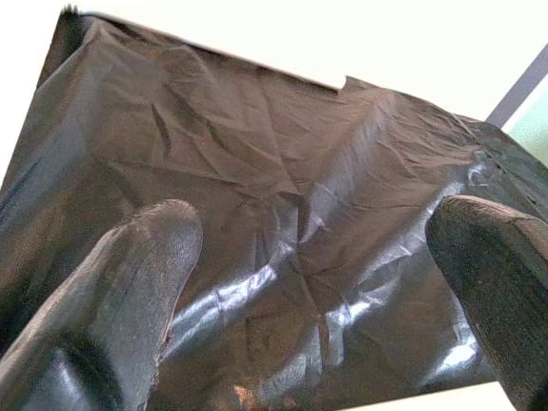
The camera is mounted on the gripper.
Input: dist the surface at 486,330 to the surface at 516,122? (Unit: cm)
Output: Approximately 91.0 centimeters.
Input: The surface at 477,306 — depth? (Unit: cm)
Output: Approximately 8.1 centimeters.
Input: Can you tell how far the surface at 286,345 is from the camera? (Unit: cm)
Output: Approximately 22.6 centimeters.
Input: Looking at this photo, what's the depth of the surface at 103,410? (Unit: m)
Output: Approximately 0.063 meters.
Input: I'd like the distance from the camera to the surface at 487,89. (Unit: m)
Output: Approximately 0.779 meters.
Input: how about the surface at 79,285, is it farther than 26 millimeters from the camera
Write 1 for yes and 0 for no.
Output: 1
